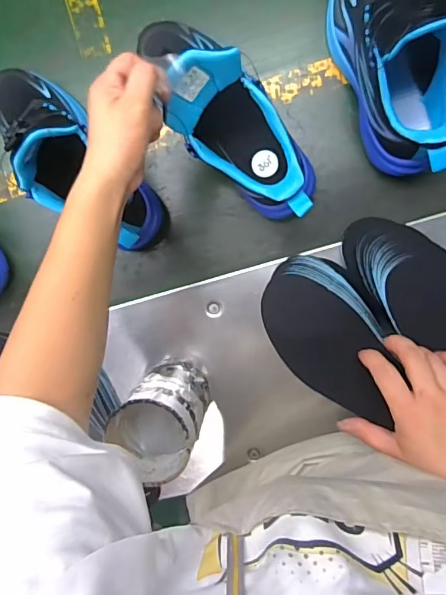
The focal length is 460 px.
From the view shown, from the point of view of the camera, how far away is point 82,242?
1.077 feet

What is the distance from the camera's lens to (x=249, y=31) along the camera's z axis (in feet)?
1.641

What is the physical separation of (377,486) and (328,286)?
17.4 cm

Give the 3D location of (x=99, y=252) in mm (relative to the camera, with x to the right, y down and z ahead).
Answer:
(-91, -34, 337)

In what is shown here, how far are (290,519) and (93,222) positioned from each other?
0.759ft

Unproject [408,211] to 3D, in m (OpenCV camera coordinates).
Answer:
(0.200, -0.093, 0.503)

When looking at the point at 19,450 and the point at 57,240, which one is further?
the point at 57,240

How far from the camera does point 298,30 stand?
19.52 inches

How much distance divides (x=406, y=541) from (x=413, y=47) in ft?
1.426

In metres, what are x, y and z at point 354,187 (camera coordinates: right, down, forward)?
(0.143, -0.120, 0.504)

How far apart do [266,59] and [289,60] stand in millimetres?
25

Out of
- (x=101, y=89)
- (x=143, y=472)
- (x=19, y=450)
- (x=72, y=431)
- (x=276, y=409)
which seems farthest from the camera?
(x=276, y=409)

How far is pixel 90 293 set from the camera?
332 millimetres

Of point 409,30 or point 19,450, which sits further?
point 409,30

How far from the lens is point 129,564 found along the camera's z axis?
0.236 m

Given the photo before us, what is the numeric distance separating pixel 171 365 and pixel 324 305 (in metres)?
0.199

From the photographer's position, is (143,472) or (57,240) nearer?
(57,240)

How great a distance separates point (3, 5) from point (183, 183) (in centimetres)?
29.9

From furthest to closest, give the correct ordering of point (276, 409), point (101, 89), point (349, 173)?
point (276, 409) > point (349, 173) > point (101, 89)

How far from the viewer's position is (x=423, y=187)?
19.89 inches

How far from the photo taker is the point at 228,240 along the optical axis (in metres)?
0.533

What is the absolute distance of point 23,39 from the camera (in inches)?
20.73

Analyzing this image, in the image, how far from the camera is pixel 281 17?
496mm
